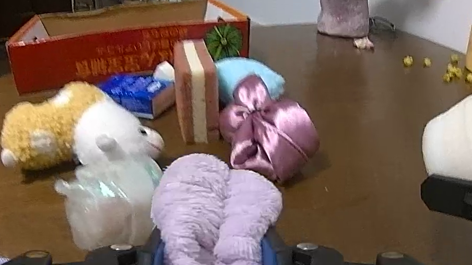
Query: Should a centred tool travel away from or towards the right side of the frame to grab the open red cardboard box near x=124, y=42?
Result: Away from
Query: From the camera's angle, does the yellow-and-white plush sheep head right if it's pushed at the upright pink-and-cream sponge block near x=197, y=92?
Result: Yes
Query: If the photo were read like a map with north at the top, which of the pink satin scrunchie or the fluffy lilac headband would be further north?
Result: The pink satin scrunchie
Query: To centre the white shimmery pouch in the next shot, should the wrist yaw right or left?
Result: Left
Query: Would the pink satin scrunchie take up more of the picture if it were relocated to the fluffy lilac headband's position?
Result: Yes
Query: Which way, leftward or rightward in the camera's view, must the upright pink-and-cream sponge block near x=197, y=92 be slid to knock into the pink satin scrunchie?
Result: Rightward
